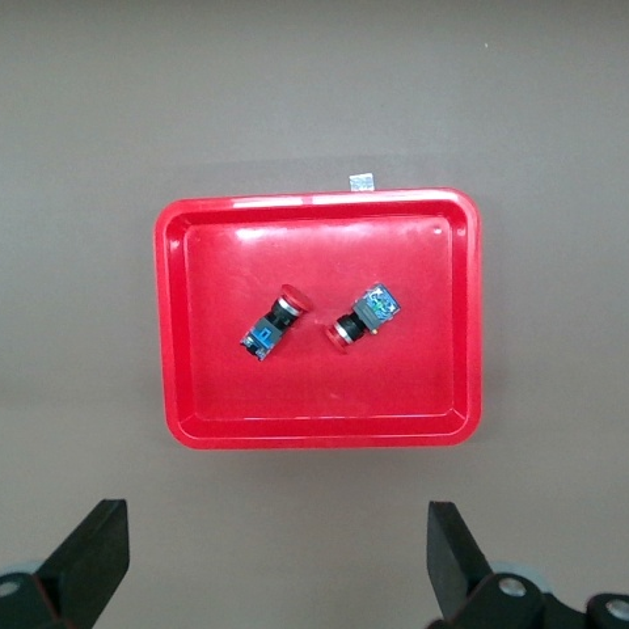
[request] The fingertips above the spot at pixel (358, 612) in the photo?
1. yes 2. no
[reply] 1
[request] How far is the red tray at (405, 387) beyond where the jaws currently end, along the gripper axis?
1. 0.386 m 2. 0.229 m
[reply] 1
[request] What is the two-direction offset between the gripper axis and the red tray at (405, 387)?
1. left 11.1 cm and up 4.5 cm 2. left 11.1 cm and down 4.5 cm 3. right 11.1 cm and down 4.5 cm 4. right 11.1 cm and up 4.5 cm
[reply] 3
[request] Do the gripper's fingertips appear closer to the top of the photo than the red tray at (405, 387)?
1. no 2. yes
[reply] 1
